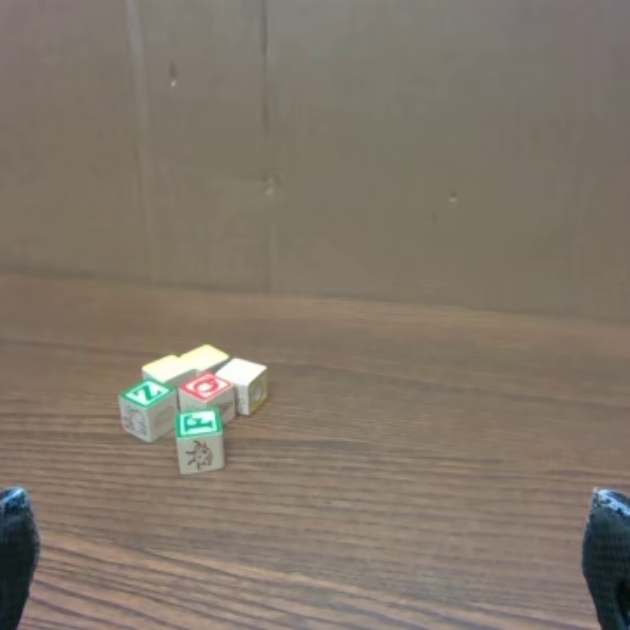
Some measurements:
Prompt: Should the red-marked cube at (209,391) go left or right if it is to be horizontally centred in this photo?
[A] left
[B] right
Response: B

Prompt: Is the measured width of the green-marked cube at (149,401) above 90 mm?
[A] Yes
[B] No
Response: B

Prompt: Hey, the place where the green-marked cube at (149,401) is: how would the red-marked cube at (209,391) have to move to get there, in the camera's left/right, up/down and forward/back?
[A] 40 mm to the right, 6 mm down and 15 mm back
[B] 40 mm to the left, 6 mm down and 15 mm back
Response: B

